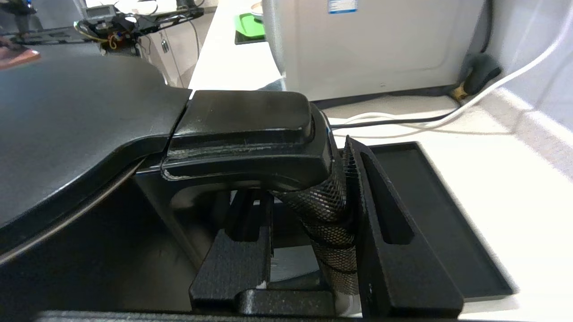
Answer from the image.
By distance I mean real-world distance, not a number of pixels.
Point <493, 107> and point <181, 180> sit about 59.1 cm from each other.
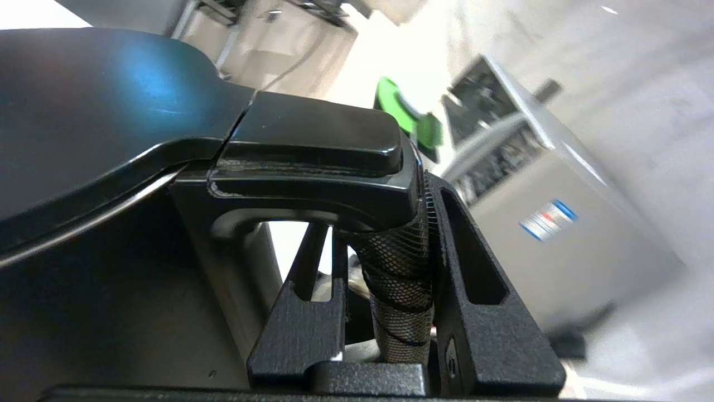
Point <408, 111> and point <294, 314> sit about 107.8 cm from each other.
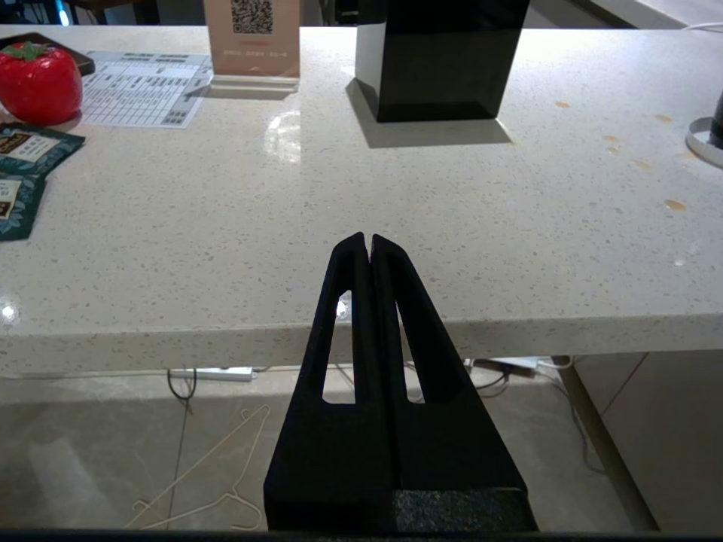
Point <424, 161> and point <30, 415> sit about 120.8 cm from each other.
